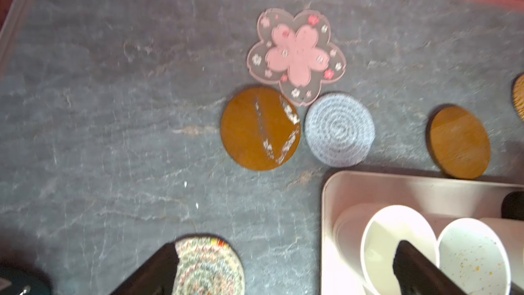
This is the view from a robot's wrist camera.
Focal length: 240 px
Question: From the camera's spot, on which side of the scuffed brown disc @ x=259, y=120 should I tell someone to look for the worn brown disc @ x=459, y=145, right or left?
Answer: Right.

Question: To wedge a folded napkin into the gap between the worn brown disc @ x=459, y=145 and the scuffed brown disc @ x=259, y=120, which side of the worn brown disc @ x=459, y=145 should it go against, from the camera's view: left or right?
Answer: Left.

